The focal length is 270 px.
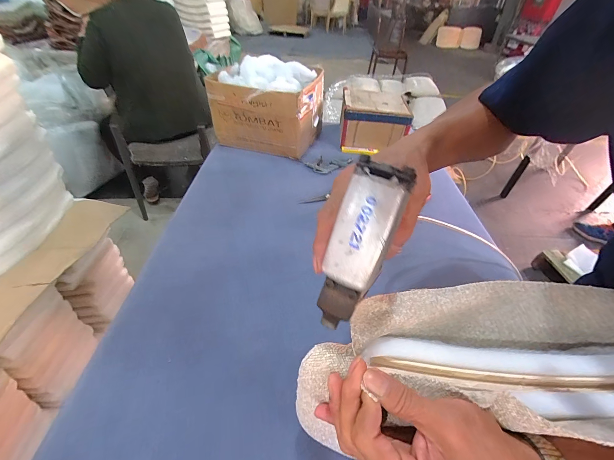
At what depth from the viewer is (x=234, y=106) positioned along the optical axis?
2.551 ft

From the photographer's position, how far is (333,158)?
85.0cm

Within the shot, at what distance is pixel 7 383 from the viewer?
656 millimetres

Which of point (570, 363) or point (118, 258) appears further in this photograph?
point (118, 258)

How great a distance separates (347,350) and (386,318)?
0.043 metres

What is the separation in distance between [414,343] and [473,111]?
0.265m

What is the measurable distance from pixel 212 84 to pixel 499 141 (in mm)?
734

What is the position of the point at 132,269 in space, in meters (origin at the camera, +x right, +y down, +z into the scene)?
(-0.938, 0.210, 1.447)

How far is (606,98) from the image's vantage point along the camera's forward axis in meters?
0.279

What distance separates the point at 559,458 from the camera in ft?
0.629

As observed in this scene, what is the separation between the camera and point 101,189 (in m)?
1.902

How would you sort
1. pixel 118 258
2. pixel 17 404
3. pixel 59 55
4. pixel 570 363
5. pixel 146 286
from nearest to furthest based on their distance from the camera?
pixel 570 363 → pixel 146 286 → pixel 17 404 → pixel 118 258 → pixel 59 55

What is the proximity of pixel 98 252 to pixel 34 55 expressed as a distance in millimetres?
1813

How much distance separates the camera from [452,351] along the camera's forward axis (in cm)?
23.5

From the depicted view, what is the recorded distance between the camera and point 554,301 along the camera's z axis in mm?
272

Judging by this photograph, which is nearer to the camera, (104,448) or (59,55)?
(104,448)

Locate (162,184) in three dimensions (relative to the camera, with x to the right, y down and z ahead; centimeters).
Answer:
(-99.7, -31.5, 185.6)

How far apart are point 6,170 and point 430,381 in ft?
3.113

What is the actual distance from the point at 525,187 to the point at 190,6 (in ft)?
9.846

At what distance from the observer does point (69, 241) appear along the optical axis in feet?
2.317

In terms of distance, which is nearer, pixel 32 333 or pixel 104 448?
pixel 104 448

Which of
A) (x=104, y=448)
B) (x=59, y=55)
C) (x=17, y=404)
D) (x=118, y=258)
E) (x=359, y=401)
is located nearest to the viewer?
(x=359, y=401)

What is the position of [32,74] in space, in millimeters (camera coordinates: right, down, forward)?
(-1832, -1040, 1800)
